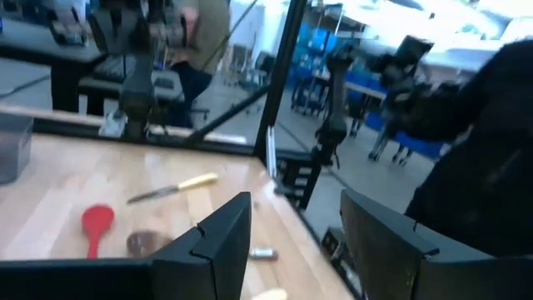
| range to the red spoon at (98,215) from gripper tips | 42 centimetres |
